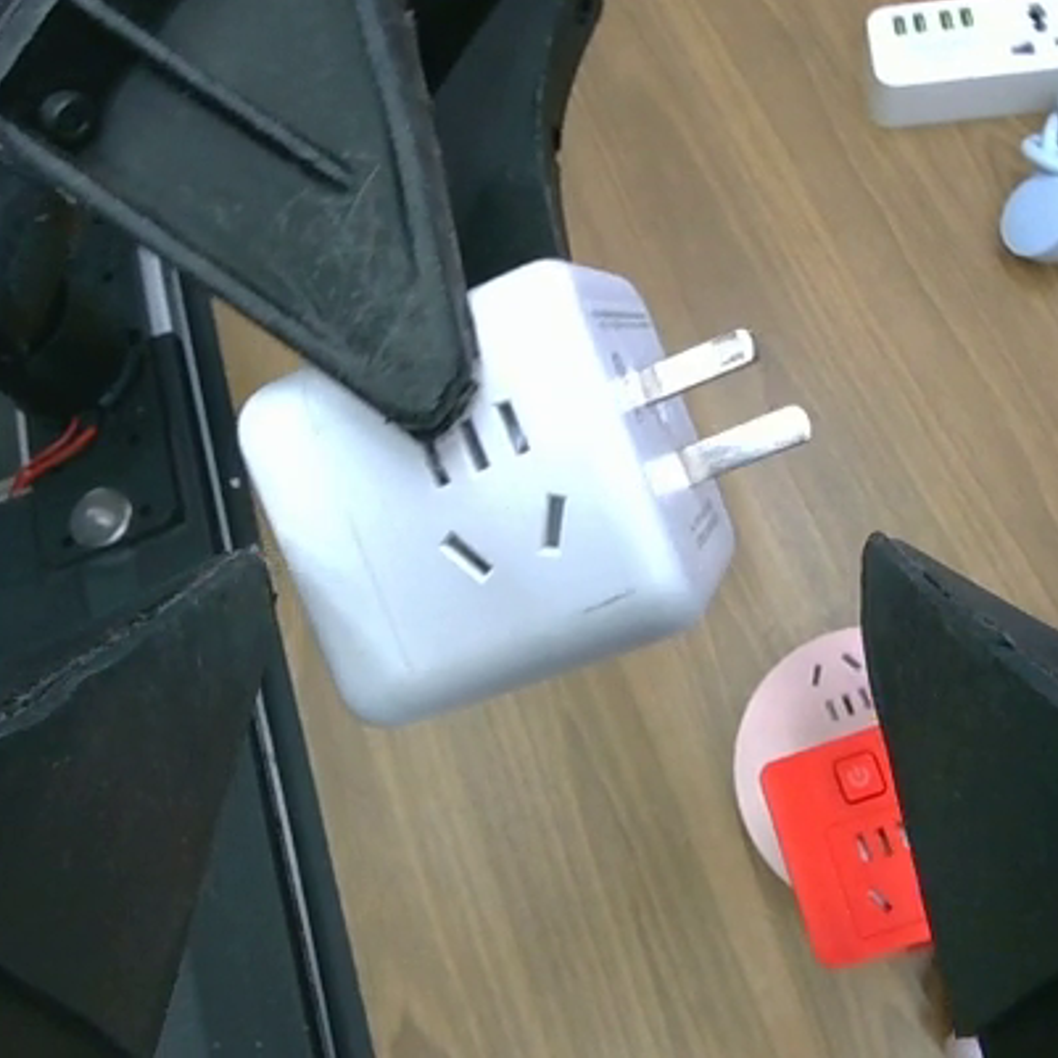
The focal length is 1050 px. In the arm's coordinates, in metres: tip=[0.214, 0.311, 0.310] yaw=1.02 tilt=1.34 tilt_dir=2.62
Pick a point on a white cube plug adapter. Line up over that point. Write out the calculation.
White cube plug adapter: pixel (468, 568)
Spot straight below the gripper: (561, 567)
Offset right in the picture ≈ -0.013 m
Offset up in the picture ≈ -0.001 m
Picture right, in the arm's axes = (cos(yaw), sin(yaw)) = (cos(1.02), sin(1.02)) = (0.523, 0.852)
Picture up, in the arm's axes = (-sin(yaw), cos(yaw)) = (-0.852, 0.523)
Move = offset right × picture right + offset up × picture up = -0.013 × (0.523, 0.852) + (-0.001) × (-0.852, 0.523) = (-0.006, -0.012) m
Goal = tip + move = (0.214, 0.311) + (-0.006, -0.012) = (0.208, 0.299) m
Length of the move = √((-0.006)² + (-0.012)²) = 0.013 m
Lined up before moving (within 0.02 m)? 0.013 < 0.02, so yes
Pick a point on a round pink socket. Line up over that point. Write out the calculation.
Round pink socket: pixel (813, 700)
Spot straight below the gripper: (561, 567)
Offset right in the picture ≈ 0.047 m
Offset up in the picture ≈ 0.034 m (as if seen from straight overhead; perspective puts the point's pixel below the landing spot)
Picture right, in the arm's axes = (cos(yaw), sin(yaw)) = (cos(1.02), sin(1.02)) = (0.523, 0.852)
Picture up, in the arm's axes = (-sin(yaw), cos(yaw)) = (-0.852, 0.523)
Move = offset right × picture right + offset up × picture up = 0.047 × (0.523, 0.852) + 0.034 × (-0.852, 0.523) = (-0.004, 0.058) m
Goal = tip + move = (0.214, 0.311) + (-0.004, 0.058) = (0.210, 0.369) m
Length of the move = √((-0.004)² + 0.058²) = 0.058 m
Lined up before moving (within 0.02 m)? 0.058 ≥ 0.02, so no
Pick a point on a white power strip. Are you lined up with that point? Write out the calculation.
White power strip: pixel (972, 56)
Spot straight below the gripper: (561, 567)
Offset right in the picture ≈ 0.148 m
Offset up in the picture ≈ 0.322 m
Picture right, in the arm's axes = (cos(yaw), sin(yaw)) = (cos(1.02), sin(1.02)) = (0.523, 0.852)
Picture up, in the arm's axes = (-sin(yaw), cos(yaw)) = (-0.852, 0.523)
Move = offset right × picture right + offset up × picture up = 0.148 × (0.523, 0.852) + 0.322 × (-0.852, 0.523) = (-0.197, 0.295) m
Goal = tip + move = (0.214, 0.311) + (-0.197, 0.295) = (0.017, 0.606) m
Length of the move = √((-0.197)² + 0.295²) = 0.355 m
Lined up (within 0.02 m)? 0.355 ≥ 0.02, so no
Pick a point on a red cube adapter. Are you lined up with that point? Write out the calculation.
Red cube adapter: pixel (832, 795)
Spot straight below the gripper: (561, 567)
Offset right in the picture ≈ 0.047 m
Offset up in the picture ≈ -0.008 m
Picture right, in the arm's axes = (cos(yaw), sin(yaw)) = (cos(1.02), sin(1.02)) = (0.523, 0.852)
Picture up, in the arm's axes = (-sin(yaw), cos(yaw)) = (-0.852, 0.523)
Move = offset right × picture right + offset up × picture up = 0.047 × (0.523, 0.852) + (-0.008) × (-0.852, 0.523) = (0.031, 0.036) m
Goal = tip + move = (0.214, 0.311) + (0.031, 0.036) = (0.245, 0.347) m
Length of the move = √(0.031² + 0.036²) = 0.048 m
Lined up (within 0.02 m)? 0.048 ≥ 0.02, so no
